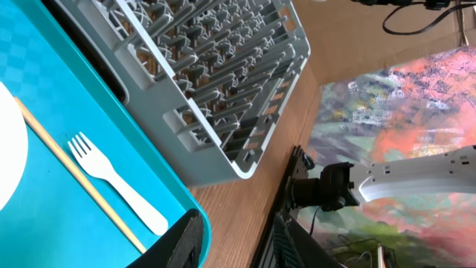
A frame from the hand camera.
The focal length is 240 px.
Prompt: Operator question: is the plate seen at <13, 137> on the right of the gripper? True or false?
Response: False

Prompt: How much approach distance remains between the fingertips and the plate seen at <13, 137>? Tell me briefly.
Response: To be level with the plate seen at <13, 137>, the gripper must still advance 11.7 centimetres.

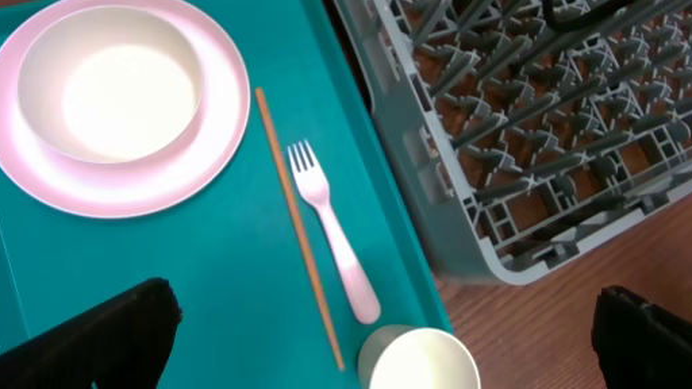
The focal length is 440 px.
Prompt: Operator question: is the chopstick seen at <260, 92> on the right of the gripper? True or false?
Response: False

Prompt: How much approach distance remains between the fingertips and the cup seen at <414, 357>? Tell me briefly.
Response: To be level with the cup seen at <414, 357>, the gripper must still advance 12.6 centimetres.

